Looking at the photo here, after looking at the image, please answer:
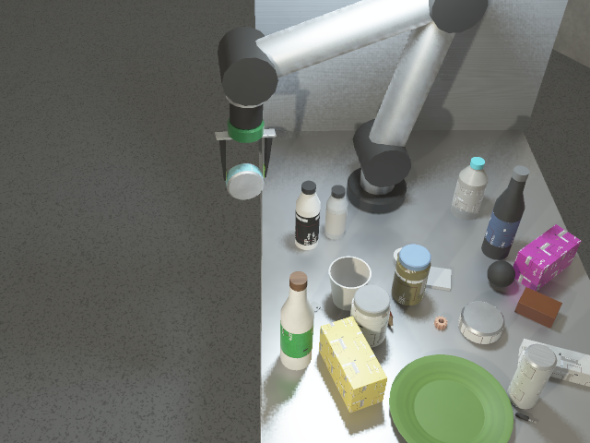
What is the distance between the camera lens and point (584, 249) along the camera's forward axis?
8.942 feet

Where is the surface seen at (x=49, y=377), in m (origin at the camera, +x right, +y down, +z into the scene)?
(-0.836, 0.528, 2.260)

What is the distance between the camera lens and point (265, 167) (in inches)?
58.25

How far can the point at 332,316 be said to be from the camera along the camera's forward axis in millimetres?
1339

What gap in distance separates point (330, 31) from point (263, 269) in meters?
0.510

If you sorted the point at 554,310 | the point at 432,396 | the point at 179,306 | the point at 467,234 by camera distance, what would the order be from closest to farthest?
the point at 432,396 → the point at 554,310 → the point at 467,234 → the point at 179,306

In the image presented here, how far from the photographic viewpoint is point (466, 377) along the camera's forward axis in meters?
1.232

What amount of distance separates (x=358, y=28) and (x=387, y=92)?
20.0 centimetres

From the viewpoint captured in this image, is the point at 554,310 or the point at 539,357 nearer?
the point at 539,357

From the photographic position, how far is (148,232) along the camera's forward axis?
2755 mm

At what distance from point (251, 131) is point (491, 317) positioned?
0.609m

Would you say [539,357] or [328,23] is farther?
[328,23]

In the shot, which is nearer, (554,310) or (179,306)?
(554,310)

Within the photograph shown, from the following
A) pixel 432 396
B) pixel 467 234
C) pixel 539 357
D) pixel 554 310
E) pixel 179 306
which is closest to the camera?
pixel 539 357

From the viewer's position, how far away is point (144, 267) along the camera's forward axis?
261.8cm

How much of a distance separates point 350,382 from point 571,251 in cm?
58.3

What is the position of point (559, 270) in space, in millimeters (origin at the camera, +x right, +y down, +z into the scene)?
(563, 105, 1417)

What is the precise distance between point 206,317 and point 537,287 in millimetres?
1371

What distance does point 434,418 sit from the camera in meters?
1.178

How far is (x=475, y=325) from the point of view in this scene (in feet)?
4.218

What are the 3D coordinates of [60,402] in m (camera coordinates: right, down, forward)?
(-0.774, 0.598, 2.191)

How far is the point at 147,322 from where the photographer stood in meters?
2.428

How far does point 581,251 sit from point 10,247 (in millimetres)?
2319
